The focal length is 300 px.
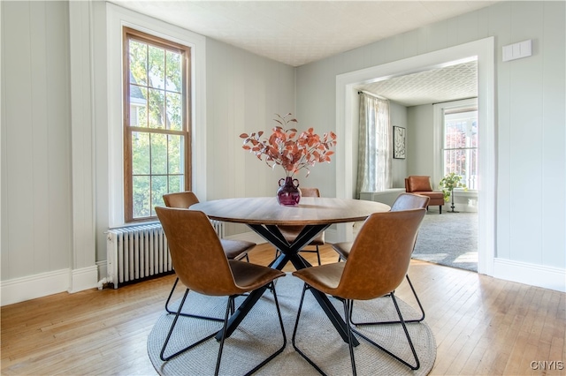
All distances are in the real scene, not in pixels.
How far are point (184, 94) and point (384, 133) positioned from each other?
4921 mm

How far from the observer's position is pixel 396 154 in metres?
7.73

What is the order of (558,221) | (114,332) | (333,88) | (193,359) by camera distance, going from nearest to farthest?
1. (193,359)
2. (114,332)
3. (558,221)
4. (333,88)

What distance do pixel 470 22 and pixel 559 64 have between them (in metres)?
0.89

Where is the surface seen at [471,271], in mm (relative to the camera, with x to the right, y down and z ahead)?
(1953, 864, 3143)

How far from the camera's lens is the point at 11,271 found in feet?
7.95

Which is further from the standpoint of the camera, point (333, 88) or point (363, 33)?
point (333, 88)

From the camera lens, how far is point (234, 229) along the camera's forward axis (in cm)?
402

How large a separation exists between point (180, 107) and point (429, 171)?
6.80 metres

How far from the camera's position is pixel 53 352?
1.74 meters

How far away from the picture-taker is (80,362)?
5.41ft

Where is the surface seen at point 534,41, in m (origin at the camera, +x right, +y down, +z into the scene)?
(2.23, -1.30, 2.70)

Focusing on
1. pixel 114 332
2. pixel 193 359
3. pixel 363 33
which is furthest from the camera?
pixel 363 33

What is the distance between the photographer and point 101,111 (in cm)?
282

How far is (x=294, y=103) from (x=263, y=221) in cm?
356

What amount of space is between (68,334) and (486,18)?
4.34 meters

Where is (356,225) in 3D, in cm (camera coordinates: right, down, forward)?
(151, 77, 622)

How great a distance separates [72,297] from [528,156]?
4163mm

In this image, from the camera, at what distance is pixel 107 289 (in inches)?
107

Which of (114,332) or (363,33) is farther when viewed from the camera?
(363,33)

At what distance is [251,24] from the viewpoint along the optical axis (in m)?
3.28

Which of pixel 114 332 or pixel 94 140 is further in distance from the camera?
pixel 94 140

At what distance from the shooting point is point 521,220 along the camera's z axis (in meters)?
2.82
